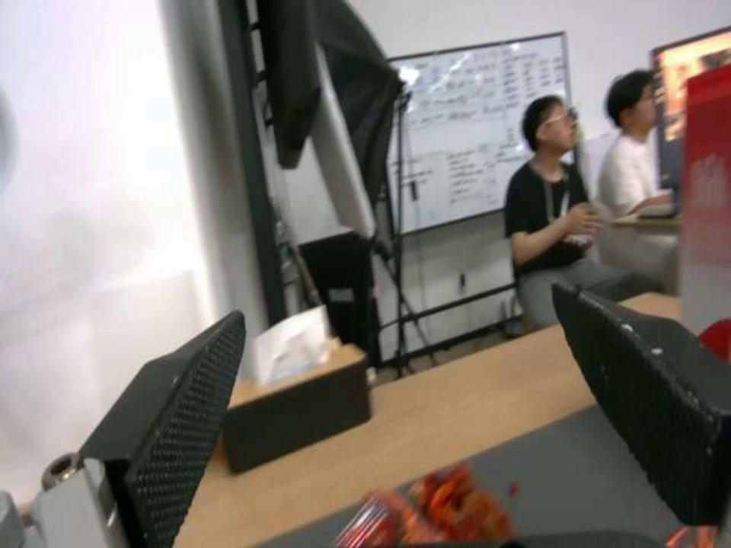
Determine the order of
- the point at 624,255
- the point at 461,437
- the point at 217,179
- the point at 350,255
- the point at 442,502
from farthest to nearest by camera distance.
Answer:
the point at 350,255, the point at 624,255, the point at 217,179, the point at 461,437, the point at 442,502

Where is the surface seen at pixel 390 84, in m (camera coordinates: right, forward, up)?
(0.090, 1.278, 0.508)

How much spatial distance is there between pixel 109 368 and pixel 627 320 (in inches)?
26.58

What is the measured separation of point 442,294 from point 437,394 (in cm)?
224.9

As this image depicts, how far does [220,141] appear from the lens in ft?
2.59

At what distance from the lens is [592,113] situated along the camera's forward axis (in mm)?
2895

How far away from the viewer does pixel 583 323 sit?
0.323 ft

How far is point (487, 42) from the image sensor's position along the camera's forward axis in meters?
2.66

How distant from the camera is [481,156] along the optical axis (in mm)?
2575

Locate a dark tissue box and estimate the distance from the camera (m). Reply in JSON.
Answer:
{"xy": [298, 412], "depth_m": 0.551}

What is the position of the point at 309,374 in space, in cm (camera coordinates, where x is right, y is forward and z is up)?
(-8.4, 56.9, -10.9)

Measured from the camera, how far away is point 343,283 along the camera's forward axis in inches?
101.00

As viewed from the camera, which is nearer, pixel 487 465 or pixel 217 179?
pixel 487 465

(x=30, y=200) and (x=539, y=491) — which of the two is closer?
(x=539, y=491)

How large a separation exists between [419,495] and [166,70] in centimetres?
56.2

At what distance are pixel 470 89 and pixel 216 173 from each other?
2.20m

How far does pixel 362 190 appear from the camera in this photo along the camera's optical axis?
44.85 inches

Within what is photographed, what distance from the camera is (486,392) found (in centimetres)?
59.0
